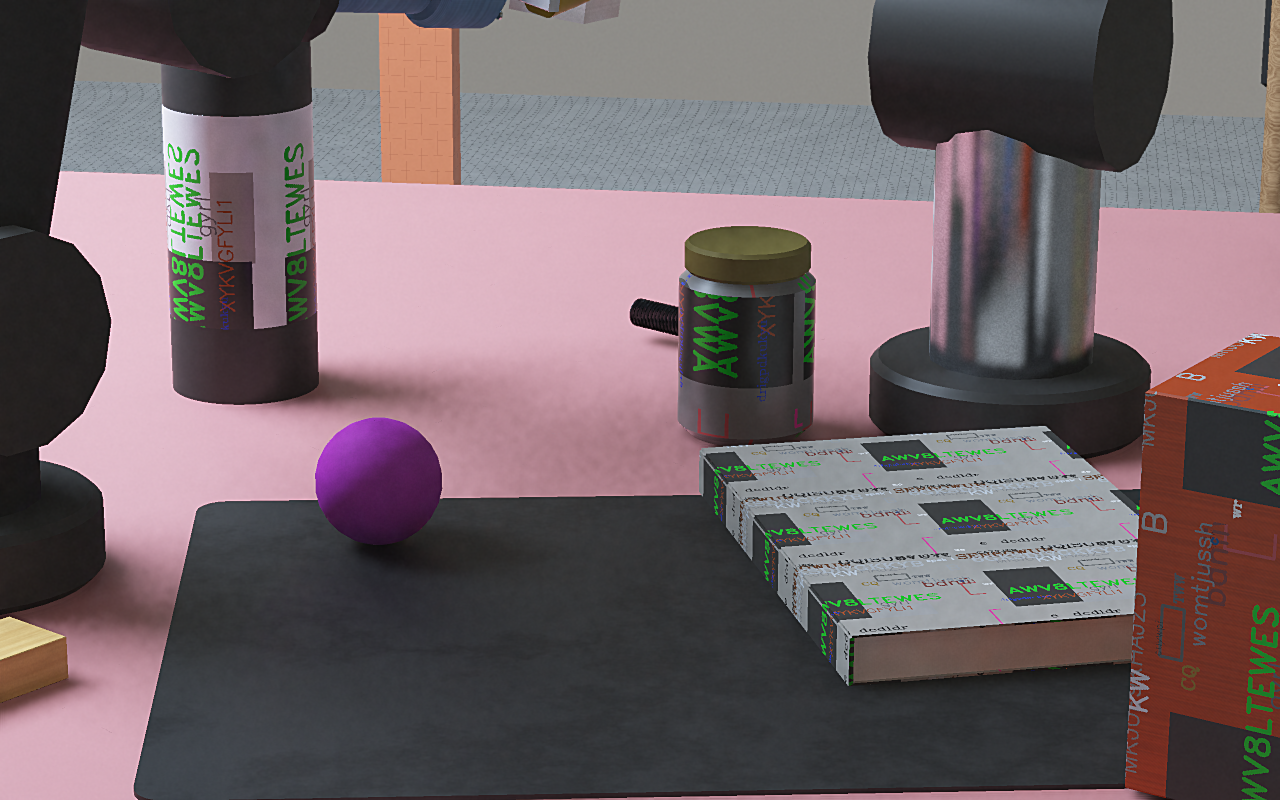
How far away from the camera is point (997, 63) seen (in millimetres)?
1545

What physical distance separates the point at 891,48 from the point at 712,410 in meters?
0.196

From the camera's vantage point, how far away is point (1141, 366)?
5.329 ft

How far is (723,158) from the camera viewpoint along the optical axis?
549.1 cm

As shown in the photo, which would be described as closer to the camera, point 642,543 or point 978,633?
point 978,633

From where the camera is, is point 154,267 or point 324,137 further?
point 324,137

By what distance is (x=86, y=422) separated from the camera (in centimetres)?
164.4

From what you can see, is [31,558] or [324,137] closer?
[31,558]

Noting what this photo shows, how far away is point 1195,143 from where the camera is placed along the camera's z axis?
18.442 feet

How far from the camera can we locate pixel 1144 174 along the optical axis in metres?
5.392

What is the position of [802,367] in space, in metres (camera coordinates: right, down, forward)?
(0.080, -0.016, 1.605)

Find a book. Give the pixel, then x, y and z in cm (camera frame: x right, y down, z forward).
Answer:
(937, 549), at (12.7, 6.4, 139.7)

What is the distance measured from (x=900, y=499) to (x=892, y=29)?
0.248 meters

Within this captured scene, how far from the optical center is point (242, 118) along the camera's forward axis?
163.1 cm

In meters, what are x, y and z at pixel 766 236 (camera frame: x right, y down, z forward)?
(0.062, -0.081, 1.615)

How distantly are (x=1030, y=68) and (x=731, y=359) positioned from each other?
0.202 metres

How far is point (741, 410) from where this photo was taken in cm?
159.8

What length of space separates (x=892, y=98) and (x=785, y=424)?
0.549ft
